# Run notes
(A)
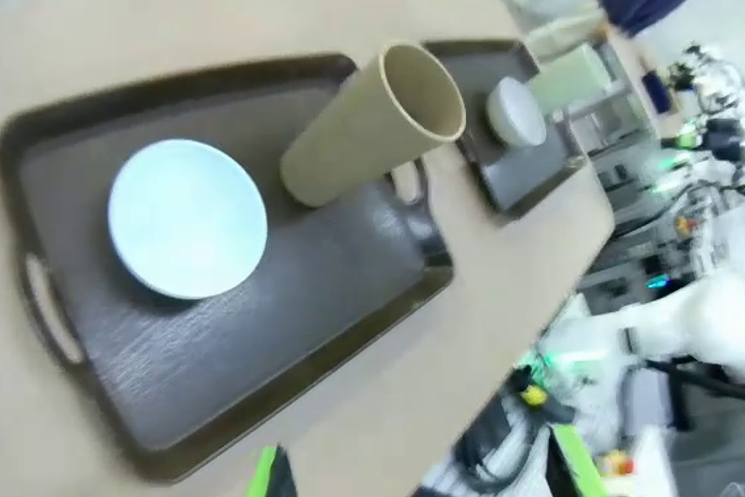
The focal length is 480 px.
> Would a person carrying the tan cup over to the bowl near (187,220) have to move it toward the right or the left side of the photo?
left
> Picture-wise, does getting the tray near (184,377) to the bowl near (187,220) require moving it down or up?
up
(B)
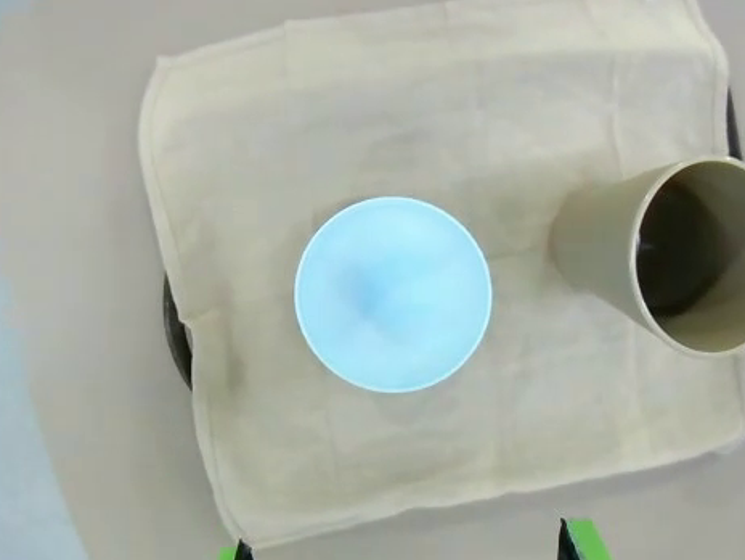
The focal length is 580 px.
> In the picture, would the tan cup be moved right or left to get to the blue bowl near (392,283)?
left
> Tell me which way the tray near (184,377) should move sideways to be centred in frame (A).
right
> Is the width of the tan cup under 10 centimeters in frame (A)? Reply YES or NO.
YES
